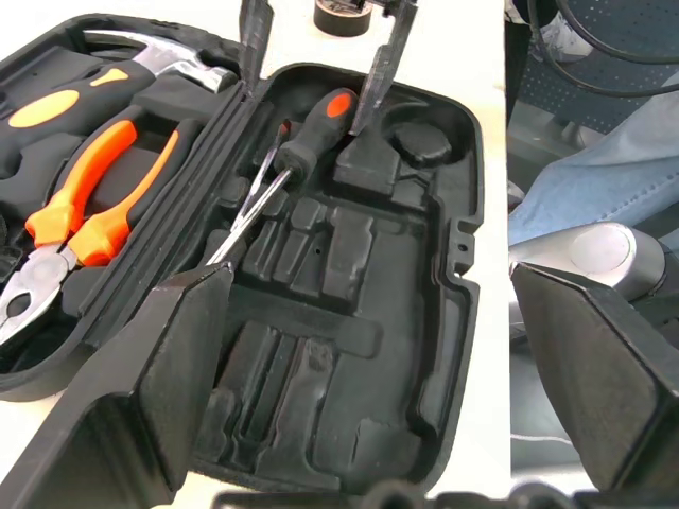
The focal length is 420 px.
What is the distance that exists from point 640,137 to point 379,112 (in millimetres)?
752

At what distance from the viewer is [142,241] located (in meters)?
0.18

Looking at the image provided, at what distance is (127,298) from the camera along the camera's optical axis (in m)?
0.17

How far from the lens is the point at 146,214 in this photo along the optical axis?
189 mm

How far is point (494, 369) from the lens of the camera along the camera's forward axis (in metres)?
0.21

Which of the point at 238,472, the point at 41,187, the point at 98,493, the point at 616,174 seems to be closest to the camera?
the point at 98,493

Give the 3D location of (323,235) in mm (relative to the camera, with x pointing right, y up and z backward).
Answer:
(-8, 10, -213)

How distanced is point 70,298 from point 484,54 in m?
0.39

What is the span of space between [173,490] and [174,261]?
0.13 meters

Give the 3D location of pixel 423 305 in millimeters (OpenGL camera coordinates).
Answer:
(42, -25, -204)

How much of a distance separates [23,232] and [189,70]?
0.14 metres

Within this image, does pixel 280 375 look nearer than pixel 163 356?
No

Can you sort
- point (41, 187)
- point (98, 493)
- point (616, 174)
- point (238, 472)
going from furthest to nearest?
point (616, 174), point (41, 187), point (238, 472), point (98, 493)

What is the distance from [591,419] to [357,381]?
0.12m

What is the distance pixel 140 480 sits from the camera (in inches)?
2.52

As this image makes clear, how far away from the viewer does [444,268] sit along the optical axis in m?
0.19

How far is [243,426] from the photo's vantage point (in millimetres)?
167

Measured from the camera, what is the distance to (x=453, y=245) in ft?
0.65

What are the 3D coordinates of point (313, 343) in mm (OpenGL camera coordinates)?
(-11, -37, -179)

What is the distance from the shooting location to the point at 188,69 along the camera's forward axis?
26.5 centimetres

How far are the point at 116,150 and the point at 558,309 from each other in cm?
22.1

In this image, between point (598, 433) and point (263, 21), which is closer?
point (598, 433)

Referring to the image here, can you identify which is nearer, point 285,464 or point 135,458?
point 135,458
